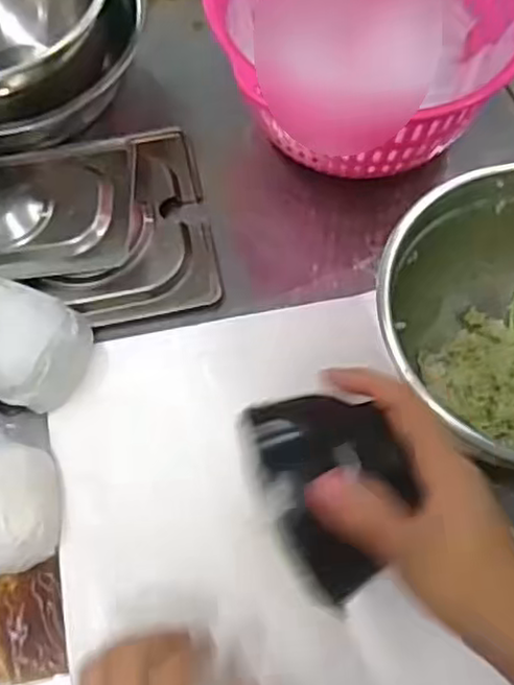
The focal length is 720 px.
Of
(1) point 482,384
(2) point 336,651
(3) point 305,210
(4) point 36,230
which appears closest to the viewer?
(2) point 336,651

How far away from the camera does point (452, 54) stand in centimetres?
55.6

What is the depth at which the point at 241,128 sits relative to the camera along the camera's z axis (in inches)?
23.64

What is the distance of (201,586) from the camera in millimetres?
431

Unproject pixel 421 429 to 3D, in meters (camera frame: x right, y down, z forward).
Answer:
(0.072, 0.038, 0.311)

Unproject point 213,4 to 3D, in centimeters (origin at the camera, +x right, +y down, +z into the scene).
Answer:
(-2.8, -22.0, 47.6)

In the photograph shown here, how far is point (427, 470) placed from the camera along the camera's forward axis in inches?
12.02

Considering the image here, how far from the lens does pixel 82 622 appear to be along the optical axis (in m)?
0.42

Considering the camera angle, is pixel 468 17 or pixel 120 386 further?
pixel 468 17

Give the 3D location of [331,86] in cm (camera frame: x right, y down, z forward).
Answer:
(6.0, -20.6, 58.0)

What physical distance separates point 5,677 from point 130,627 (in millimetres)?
78

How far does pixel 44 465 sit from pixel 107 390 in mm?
69

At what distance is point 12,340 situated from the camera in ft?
1.47

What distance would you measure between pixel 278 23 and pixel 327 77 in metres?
0.06

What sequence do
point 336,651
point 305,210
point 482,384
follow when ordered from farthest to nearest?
point 305,210 → point 482,384 → point 336,651

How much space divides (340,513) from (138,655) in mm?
142

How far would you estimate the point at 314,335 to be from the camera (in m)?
0.50

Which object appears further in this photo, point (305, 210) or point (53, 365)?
point (305, 210)

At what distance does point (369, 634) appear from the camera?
41.9 centimetres

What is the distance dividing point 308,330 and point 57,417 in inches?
7.05

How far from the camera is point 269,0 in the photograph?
55.0cm

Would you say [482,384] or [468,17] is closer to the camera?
[482,384]

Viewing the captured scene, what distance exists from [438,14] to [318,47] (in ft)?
0.31
